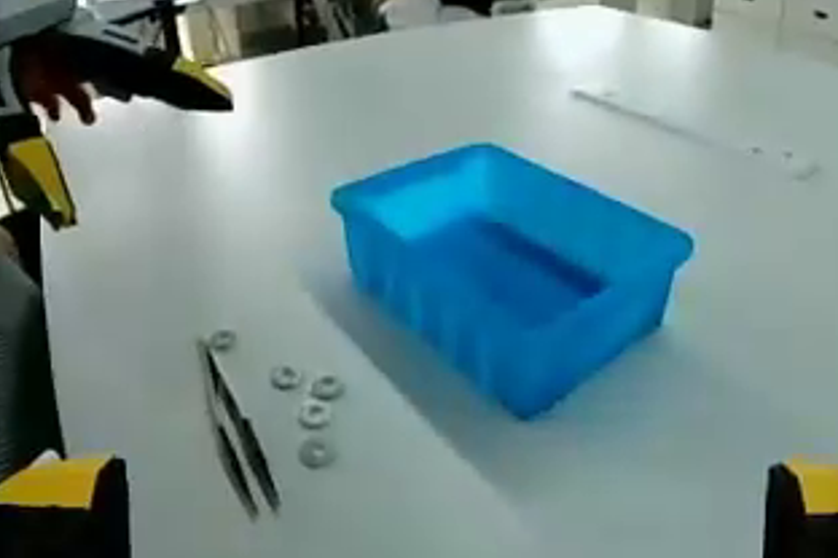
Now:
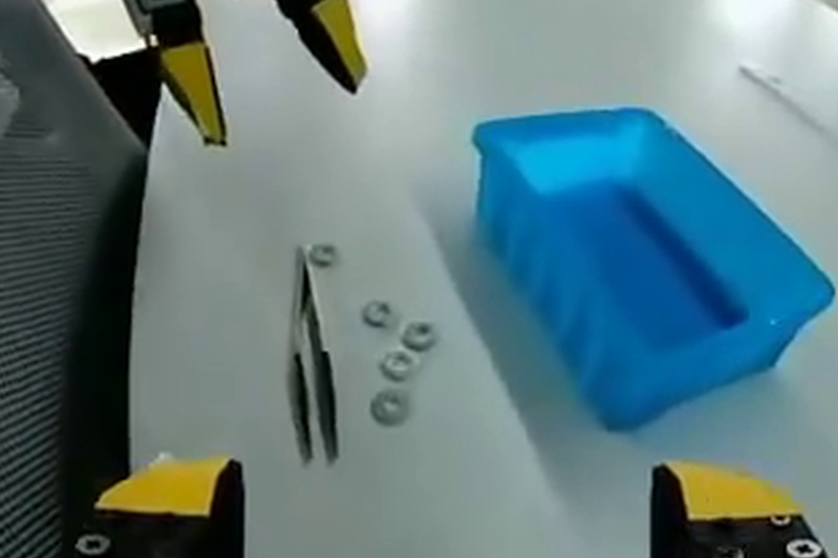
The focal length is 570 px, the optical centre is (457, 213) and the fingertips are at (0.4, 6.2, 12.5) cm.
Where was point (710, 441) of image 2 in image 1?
[621, 405]
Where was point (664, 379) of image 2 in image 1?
[556, 363]
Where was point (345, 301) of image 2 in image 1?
[251, 374]
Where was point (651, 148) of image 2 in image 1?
[497, 175]
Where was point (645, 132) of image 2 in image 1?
[488, 162]
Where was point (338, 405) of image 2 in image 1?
[269, 462]
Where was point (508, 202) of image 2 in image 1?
[377, 252]
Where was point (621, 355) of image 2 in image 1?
[508, 345]
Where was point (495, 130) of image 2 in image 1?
[350, 192]
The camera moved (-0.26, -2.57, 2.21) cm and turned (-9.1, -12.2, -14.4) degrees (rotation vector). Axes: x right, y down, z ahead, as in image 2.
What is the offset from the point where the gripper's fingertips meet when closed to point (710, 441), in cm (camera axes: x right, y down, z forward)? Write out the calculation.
In image 1: (621, 405)
Lens distortion: too large to triangulate
Depth ≈ 21.3 cm
Right of the camera ≈ 10.8 cm
Down from the camera ≈ 9.8 cm
From the fingertips = (right, down, depth) - fingertips = (10.8, 9.8, 21.3) - (0.4, 6.2, 12.5) = (10.4, 3.6, 8.8) cm
Between the fingers? no
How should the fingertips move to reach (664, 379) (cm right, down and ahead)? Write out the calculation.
In image 1: (556, 363)
Lens distortion: too large to triangulate
Depth ≈ 19.3 cm
Right of the camera ≈ 7.6 cm
Down from the camera ≈ 6.1 cm
From the fingertips = (right, down, depth) - fingertips = (7.6, 6.1, 19.3) - (0.4, 6.2, 12.5) = (7.2, -0.1, 6.8) cm
Between the fingers? no
